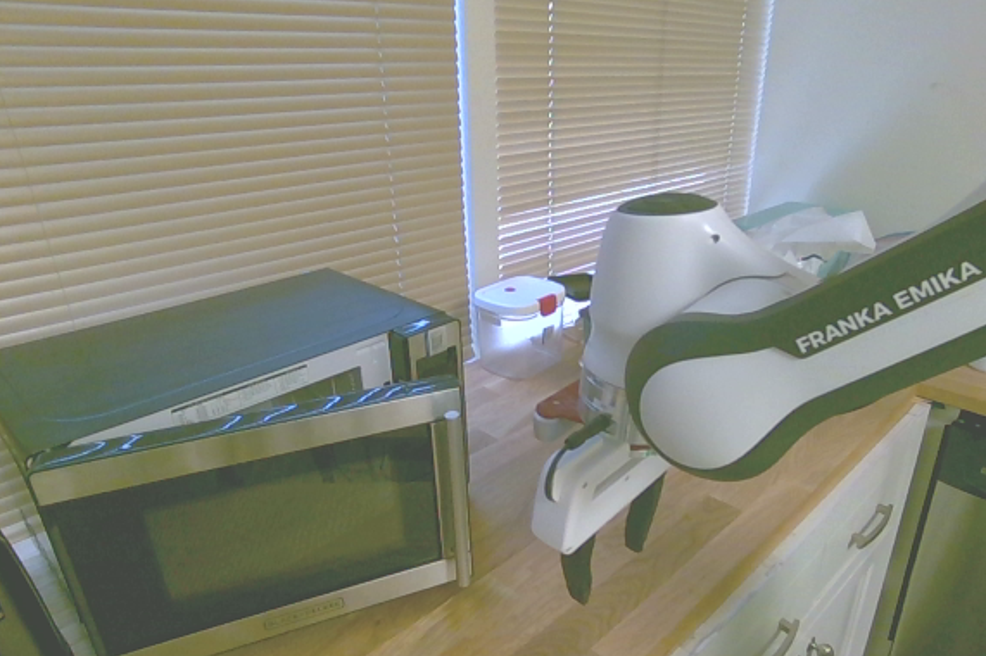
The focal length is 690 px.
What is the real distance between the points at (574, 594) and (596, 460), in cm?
16.4
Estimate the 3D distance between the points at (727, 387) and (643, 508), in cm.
30.3
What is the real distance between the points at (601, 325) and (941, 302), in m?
0.223
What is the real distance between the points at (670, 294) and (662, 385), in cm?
9.9
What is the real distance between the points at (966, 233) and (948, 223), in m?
0.015
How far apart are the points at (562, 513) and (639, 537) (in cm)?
18.2
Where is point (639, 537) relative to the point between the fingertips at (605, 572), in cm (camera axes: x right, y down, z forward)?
3.4, -2.8, 1.4
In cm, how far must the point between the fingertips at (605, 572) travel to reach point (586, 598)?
4.9
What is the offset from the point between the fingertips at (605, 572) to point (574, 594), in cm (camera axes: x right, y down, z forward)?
-3.1, 0.7, -3.8
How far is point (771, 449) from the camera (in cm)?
35.8
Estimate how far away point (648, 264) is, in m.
0.446
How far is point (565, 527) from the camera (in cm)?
49.4
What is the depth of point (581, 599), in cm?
59.0
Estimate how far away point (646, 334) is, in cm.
46.6
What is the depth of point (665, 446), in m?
0.385
